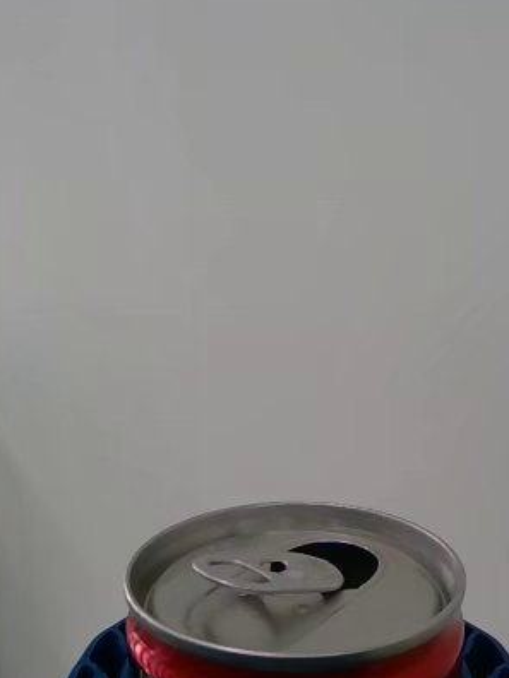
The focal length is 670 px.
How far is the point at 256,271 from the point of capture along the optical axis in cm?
34.7

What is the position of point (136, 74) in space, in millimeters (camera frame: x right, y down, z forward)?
(-65, -146, 390)

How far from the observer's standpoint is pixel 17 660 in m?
0.741

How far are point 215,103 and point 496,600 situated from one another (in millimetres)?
268

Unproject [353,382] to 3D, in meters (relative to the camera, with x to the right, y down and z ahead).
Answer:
(0.047, 0.021, 0.313)

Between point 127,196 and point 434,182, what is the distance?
21.2 centimetres

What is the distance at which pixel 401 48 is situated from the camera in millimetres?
266

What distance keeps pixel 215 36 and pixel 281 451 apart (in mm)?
210

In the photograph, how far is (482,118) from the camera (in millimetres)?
248

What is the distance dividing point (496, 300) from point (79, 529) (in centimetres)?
42.5

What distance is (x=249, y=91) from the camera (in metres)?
0.330

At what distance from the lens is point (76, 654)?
621 millimetres

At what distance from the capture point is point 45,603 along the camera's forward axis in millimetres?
650

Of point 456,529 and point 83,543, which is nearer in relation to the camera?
point 456,529

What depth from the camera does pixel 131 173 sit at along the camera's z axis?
1.345 feet

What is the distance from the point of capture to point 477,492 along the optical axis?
27.2 cm

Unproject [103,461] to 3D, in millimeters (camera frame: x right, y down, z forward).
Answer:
(-113, 93, 505)

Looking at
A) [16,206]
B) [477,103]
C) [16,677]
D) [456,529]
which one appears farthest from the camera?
[16,677]

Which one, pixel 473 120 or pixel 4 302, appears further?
pixel 4 302

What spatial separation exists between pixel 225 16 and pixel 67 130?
0.527ft

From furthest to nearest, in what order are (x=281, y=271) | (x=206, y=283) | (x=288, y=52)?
(x=206, y=283) → (x=281, y=271) → (x=288, y=52)

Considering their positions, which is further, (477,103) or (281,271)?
(281,271)

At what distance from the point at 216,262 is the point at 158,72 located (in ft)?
0.350
